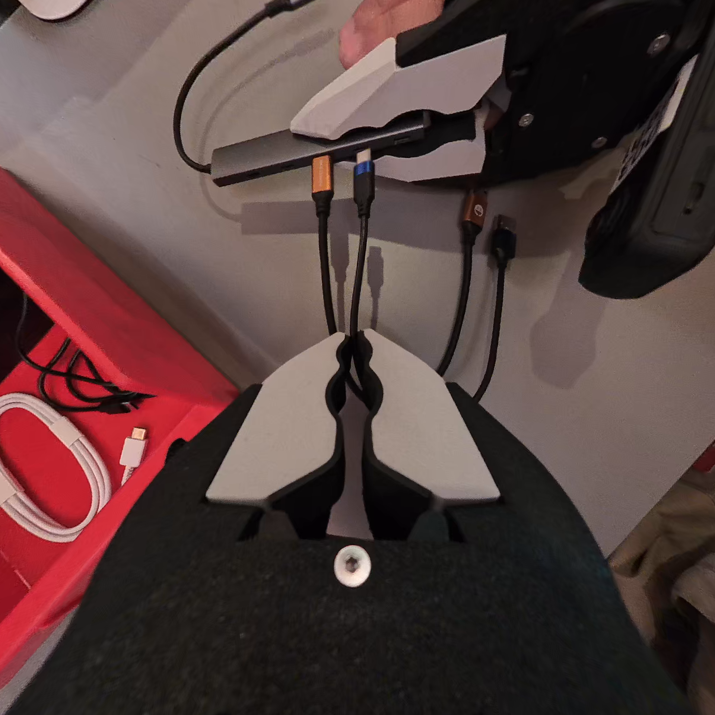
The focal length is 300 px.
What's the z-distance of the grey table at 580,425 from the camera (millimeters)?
Maybe 177 millimeters.

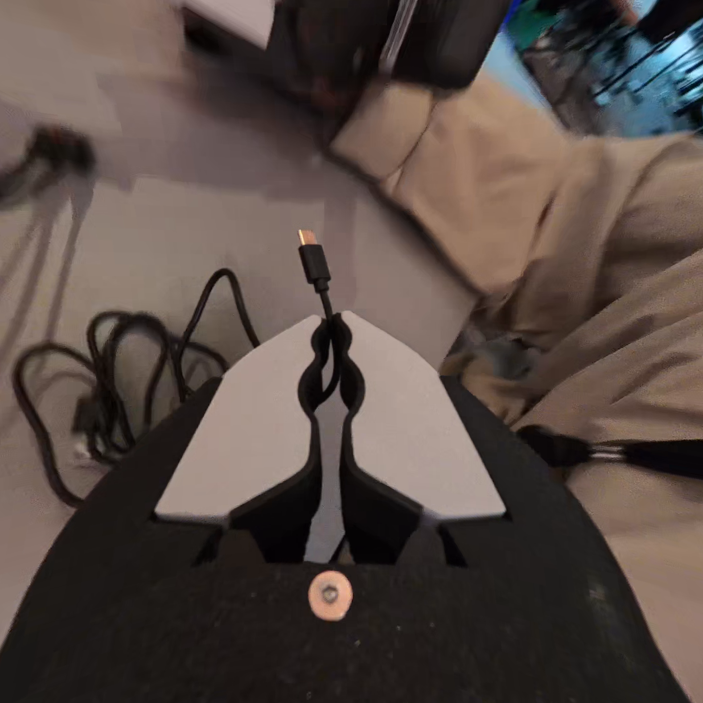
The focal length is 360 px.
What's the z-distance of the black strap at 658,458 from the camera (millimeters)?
Maybe 211 millimeters.

